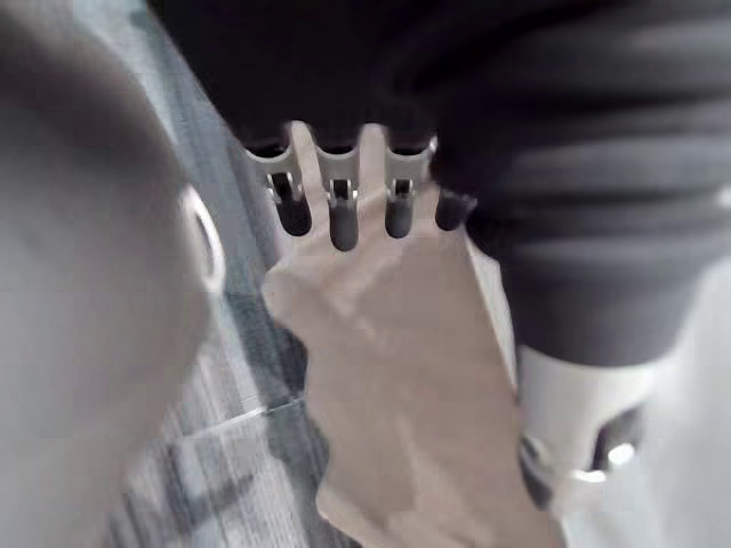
**For this image, determine the depth of pixel (77, 155). (Unit: meters) Format: JSON**
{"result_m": 0.156}

**Out of pixel (366, 115) and pixel (183, 473), which is closer in? Format: JSON**
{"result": "pixel (366, 115)"}

**depth from camera for pixel (491, 215)
(Unit: meters) Format: JSON**
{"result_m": 0.060}

**Between pixel (560, 354) and pixel (280, 362), how much farther out is the latter? (Unit: meters) Format: JSON**
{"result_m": 0.529}

**How far are pixel (560, 354) and pixel (366, 115) from each other? (Unit: meters) Format: JSON**
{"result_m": 0.062}

